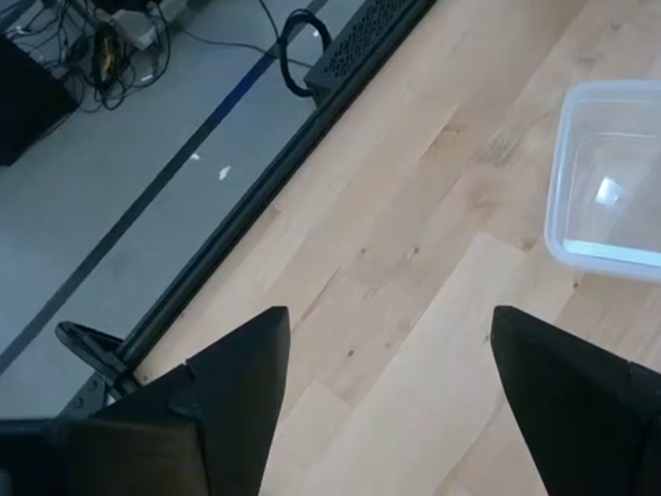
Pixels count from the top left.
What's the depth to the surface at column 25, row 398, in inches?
Approx. 63.8 inches.

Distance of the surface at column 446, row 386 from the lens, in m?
Approx. 0.357 meters.

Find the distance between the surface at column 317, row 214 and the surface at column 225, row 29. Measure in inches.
Approx. 80.6 inches.

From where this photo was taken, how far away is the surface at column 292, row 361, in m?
Approx. 0.408 meters.

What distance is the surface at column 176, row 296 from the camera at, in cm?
Approx. 46.0 centimeters.

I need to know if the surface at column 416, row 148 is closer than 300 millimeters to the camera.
No.

